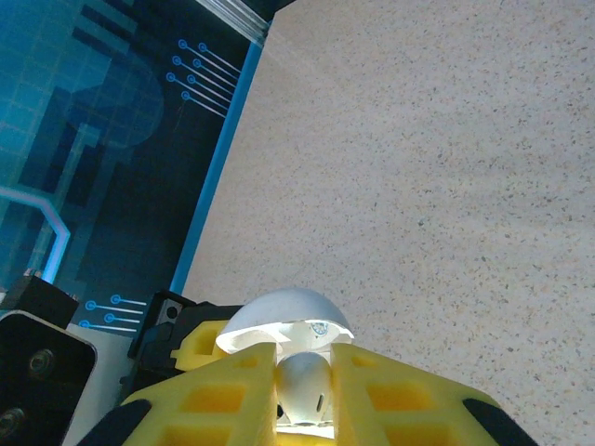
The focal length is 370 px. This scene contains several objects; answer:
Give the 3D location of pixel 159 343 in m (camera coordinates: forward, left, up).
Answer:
(0.151, 0.058, -0.049)

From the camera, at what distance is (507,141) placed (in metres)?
0.325

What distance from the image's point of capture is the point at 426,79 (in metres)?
0.413

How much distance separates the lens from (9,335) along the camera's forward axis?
110mm

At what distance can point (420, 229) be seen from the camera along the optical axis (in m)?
0.362

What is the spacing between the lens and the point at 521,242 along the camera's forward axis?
0.292m

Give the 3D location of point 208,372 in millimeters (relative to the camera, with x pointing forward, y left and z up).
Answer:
(74, 18, -30)

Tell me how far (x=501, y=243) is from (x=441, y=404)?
0.283 metres

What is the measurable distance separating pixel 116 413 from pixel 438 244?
0.328 metres

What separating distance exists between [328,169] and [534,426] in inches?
13.60

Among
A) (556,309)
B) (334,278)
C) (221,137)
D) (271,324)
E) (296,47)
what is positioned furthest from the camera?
(221,137)

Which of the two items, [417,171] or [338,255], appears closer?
[417,171]

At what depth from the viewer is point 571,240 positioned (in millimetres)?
268

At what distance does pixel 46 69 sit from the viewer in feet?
1.957

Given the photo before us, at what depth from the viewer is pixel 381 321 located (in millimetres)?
364

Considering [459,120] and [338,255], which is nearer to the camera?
[459,120]

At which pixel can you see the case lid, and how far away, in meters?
(288,316), 0.102 meters
